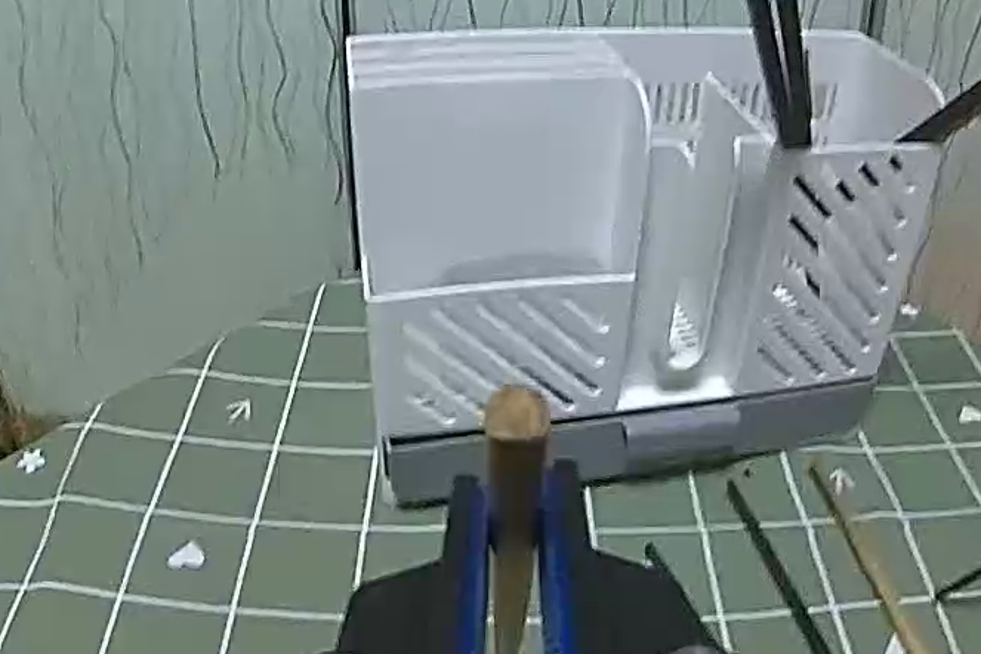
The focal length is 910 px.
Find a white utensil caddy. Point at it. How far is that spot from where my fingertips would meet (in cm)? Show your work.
Where the fingertips would meet: at (501, 524), depth ~ 13.1 cm
White utensil caddy: at (580, 213), depth ~ 35.1 cm
Forward = object depth - fingertip depth = 35.1 - 13.1 = 22.0 cm
Right of the fingertips ~ 3.0 cm
Down from the fingertips ~ -6.3 cm
Distance = sqrt(forward**2 + right**2 + down**2) = sqrt(22.0**2 + 3.0**2 + (-6.3)**2) = 23.1 cm
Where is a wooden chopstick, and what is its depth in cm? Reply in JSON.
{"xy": [901, 628], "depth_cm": 32.9}
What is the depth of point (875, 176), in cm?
34.8
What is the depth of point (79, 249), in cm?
85.6
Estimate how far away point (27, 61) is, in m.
0.749
